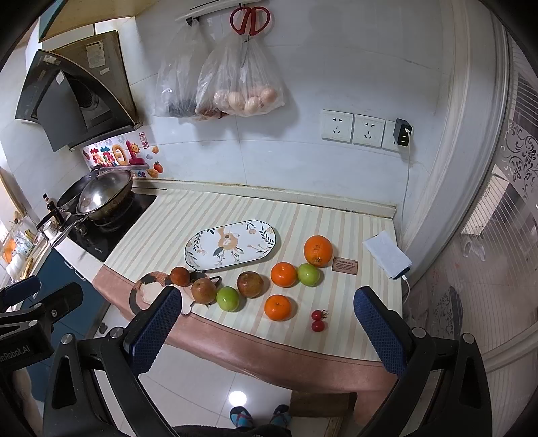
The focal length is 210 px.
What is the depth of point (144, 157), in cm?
81.4
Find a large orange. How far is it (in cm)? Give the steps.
Position in the image: (318, 248)
Edges: (311, 263), (325, 237)
Size in the image = √((325 - 311)² + (263 - 237)²) = 30 px
Physical size ≈ 7.8 cm
Distance from the camera = focal length · physical size / size in the image = 210 · 7.8 / 30 = 54.6 cm
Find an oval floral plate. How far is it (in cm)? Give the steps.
Position in the image: (249, 240)
Edges: (184, 254), (275, 235)
Size in the image = √((275 - 184)² + (254 - 235)²) = 93 px
Physical size ≈ 27.9 cm
Distance from the camera = focal length · physical size / size in the image = 210 · 27.9 / 93 = 63.0 cm
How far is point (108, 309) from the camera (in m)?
1.252
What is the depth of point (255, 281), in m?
0.485
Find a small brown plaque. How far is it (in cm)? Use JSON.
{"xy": [340, 264], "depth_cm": 55.0}
